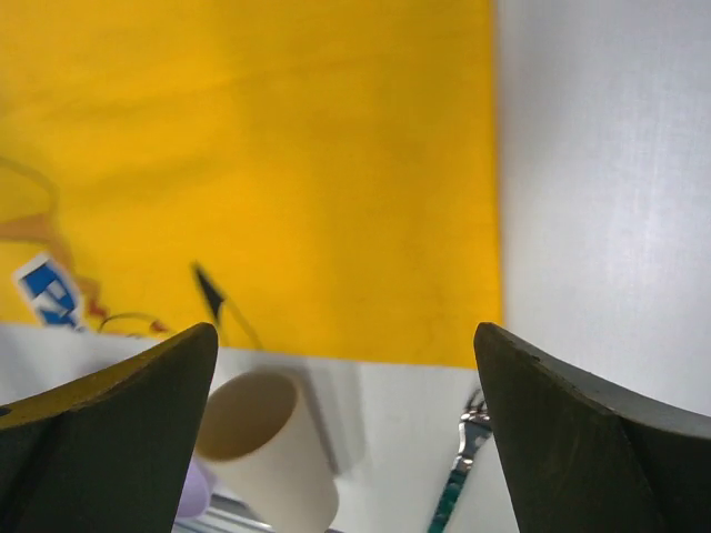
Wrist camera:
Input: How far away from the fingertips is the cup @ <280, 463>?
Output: 19.0 cm
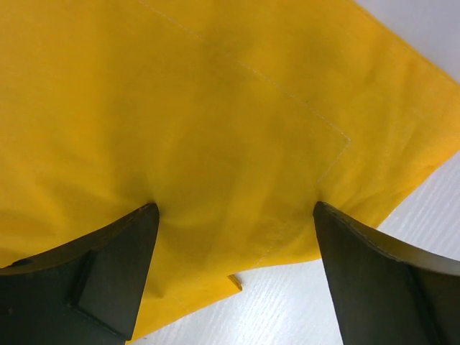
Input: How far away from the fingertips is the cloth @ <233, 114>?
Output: 5.0 cm
